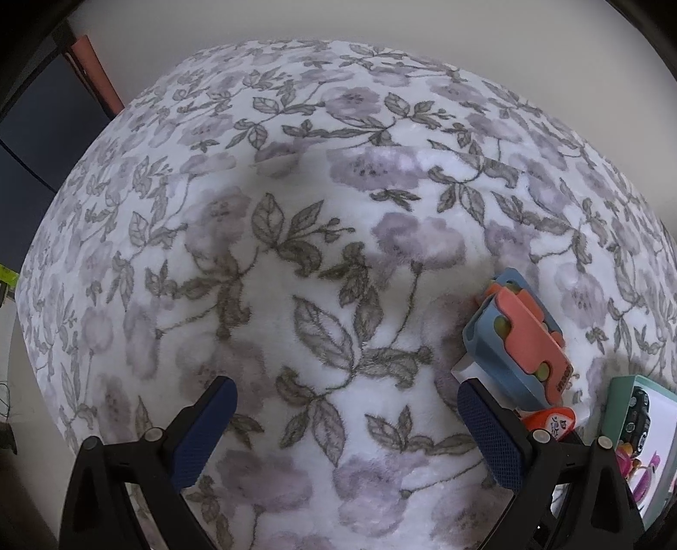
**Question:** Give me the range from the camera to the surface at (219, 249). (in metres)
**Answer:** Roughly 0.186 m.

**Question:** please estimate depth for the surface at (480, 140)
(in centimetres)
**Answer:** Roughly 21.3 cm.

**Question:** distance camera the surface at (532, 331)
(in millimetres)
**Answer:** Roughly 108 mm.

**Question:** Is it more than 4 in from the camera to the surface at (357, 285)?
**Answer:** Yes.

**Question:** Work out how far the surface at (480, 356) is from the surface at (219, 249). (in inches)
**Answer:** Roughly 7.3 in.

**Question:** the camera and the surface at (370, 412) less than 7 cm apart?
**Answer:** No.

